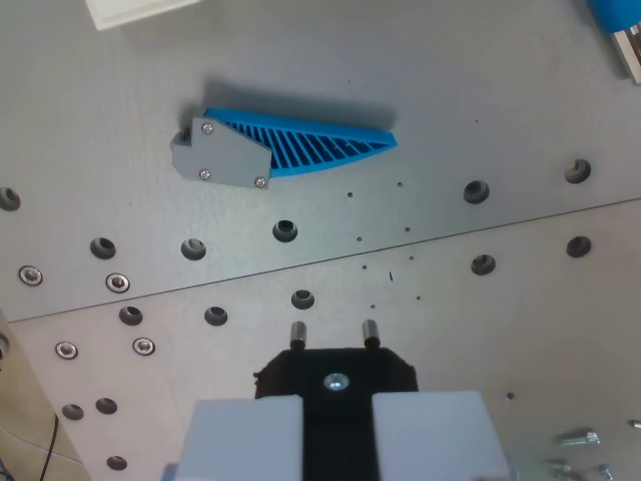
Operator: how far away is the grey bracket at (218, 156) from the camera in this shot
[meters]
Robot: About 0.381 m.
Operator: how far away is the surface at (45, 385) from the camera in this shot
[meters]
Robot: About 0.512 m.
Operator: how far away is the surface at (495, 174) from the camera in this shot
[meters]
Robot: About 0.435 m.
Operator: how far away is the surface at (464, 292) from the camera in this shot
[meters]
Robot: About 0.479 m.
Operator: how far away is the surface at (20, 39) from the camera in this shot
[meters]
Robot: About 0.384 m.
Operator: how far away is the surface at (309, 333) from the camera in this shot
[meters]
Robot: About 0.493 m.
